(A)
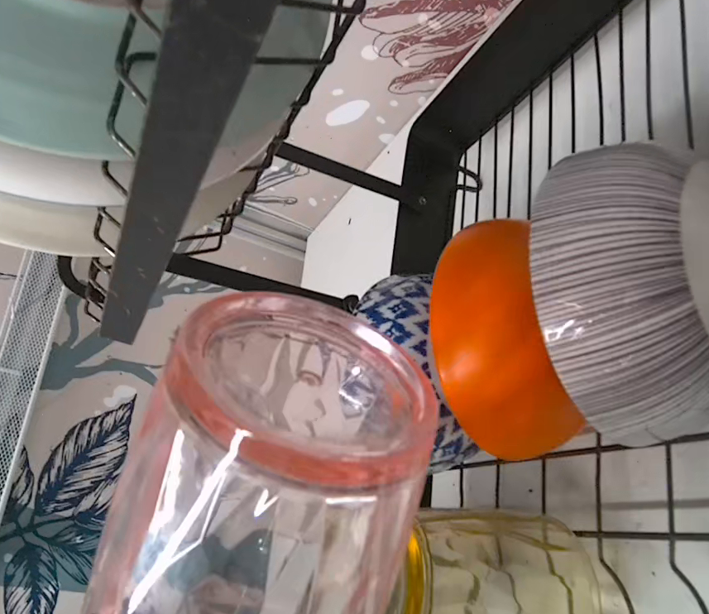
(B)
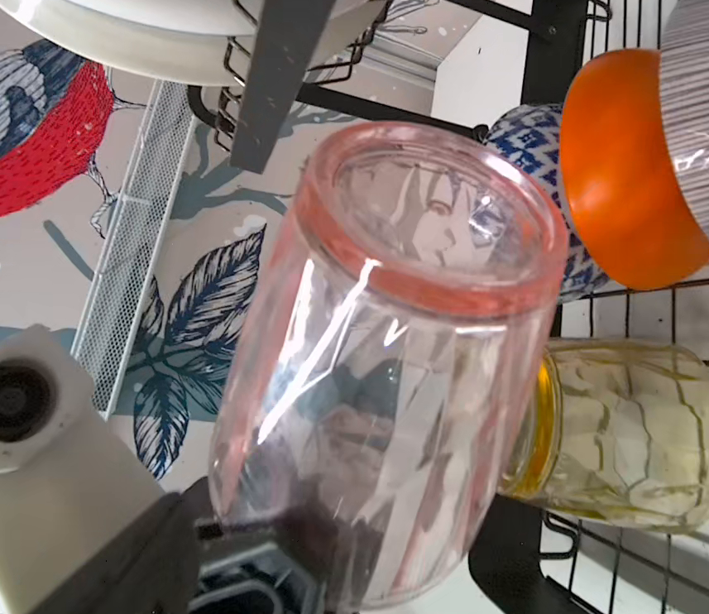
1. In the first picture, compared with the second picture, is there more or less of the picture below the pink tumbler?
less
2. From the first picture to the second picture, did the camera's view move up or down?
down
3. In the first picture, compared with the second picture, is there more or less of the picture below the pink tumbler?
less
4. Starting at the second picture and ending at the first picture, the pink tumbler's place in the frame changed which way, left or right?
left
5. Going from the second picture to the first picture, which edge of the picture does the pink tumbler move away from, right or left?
right
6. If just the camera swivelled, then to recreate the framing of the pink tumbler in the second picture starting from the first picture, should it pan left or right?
left
